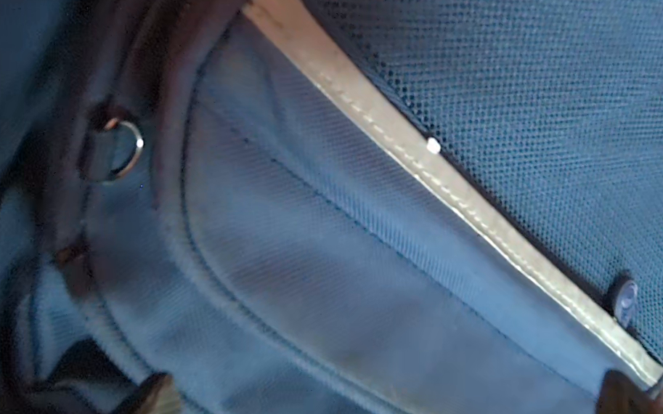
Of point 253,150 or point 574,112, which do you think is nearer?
point 253,150

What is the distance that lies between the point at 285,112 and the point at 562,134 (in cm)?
8.5

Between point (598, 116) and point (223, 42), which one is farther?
point (598, 116)

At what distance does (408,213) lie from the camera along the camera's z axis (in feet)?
0.428

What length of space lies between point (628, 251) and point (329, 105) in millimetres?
137

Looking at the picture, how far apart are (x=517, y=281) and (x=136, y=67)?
12.2cm

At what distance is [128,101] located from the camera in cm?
11.4

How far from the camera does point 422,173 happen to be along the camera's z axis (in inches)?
4.93

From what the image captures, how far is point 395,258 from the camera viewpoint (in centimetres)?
14.1

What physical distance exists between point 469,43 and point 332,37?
36mm

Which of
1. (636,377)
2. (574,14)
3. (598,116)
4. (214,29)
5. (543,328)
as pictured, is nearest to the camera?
(214,29)

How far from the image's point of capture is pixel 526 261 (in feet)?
0.501

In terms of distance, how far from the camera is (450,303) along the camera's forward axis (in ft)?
0.509

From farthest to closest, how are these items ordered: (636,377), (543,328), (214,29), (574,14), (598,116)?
(636,377), (543,328), (598,116), (574,14), (214,29)

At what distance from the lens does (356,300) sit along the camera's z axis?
0.144 m

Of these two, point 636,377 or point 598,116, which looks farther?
point 636,377

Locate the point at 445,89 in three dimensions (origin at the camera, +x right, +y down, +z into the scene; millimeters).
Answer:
(29, -28, 120)

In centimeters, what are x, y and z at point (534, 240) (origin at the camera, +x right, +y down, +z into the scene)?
(6.5, 0.9, 15.3)

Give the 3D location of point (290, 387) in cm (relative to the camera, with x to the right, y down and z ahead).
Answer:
(-1.1, 5.1, 16.5)

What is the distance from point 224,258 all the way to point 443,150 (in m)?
0.061

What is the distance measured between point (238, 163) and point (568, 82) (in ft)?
0.306

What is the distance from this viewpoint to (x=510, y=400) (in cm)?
18.6

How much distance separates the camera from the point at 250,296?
13.3 cm
